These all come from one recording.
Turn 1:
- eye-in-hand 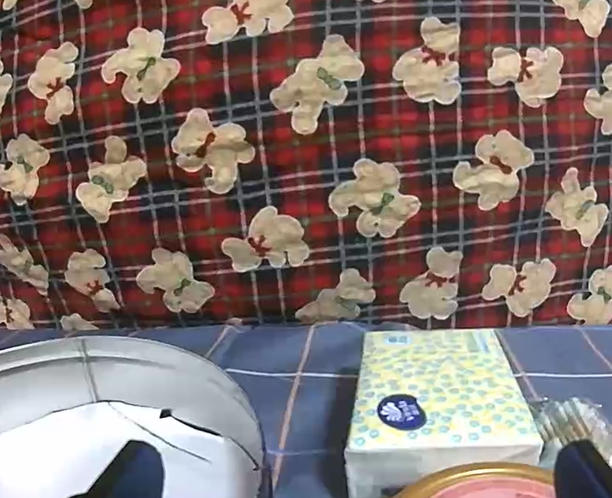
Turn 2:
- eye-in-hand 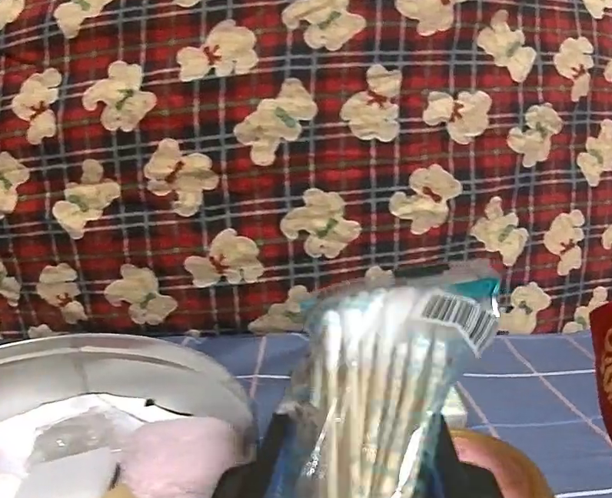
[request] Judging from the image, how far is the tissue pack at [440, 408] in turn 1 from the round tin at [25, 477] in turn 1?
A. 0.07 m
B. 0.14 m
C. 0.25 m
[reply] C
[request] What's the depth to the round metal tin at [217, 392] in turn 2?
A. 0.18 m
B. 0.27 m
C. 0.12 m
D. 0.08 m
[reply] B
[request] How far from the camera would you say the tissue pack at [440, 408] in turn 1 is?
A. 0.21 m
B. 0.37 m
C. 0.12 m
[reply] A
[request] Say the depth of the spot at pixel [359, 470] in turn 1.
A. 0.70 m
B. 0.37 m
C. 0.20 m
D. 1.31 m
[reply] C
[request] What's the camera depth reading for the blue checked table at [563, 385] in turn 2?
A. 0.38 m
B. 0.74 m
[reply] A
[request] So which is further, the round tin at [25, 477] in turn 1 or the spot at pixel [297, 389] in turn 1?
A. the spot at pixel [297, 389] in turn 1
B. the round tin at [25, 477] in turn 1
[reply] A
